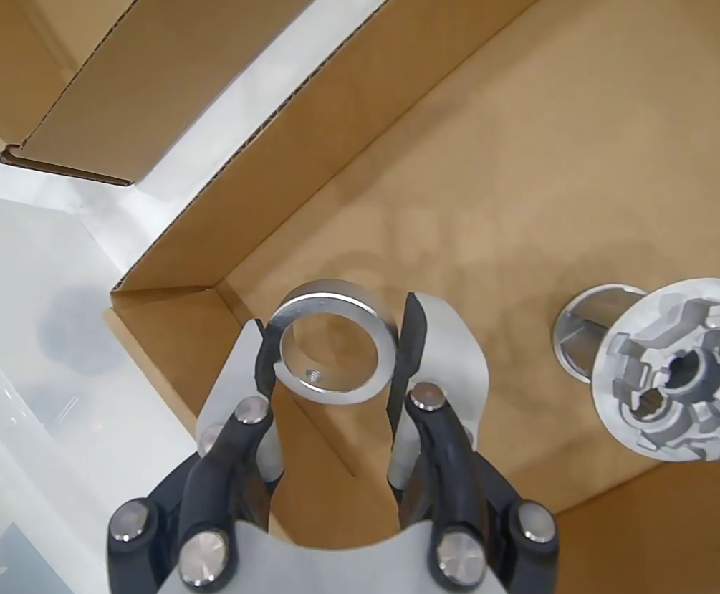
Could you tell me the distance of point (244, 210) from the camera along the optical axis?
136mm

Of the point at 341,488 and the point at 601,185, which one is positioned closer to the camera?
the point at 601,185

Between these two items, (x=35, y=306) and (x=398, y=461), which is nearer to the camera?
(x=398, y=461)

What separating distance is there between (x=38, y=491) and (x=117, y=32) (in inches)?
13.19

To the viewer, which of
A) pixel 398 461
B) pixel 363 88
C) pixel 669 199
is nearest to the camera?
pixel 398 461

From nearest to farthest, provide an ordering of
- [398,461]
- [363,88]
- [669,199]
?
[398,461] → [363,88] → [669,199]

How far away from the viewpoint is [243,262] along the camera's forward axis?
0.588ft

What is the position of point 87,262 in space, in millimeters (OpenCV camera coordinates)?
(-144, -17, 174)

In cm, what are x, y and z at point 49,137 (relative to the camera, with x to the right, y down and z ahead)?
(-11.8, -6.0, 12.1)

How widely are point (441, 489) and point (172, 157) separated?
0.636ft

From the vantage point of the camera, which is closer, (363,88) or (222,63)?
(363,88)

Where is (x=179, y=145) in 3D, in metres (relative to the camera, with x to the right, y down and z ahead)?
(-0.094, -0.078, 0.174)

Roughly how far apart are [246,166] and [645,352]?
0.440ft

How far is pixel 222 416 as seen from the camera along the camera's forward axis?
8.5cm

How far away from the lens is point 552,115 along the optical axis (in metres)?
0.146

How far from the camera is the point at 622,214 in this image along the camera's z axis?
14.5cm

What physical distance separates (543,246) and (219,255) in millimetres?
147

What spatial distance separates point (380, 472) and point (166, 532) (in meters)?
0.140

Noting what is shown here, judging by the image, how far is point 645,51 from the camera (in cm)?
13.4

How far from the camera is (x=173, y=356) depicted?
0.137 meters

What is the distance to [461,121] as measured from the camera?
6.01 inches

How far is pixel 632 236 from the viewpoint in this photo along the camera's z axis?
145 millimetres

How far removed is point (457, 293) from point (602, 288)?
0.061 m
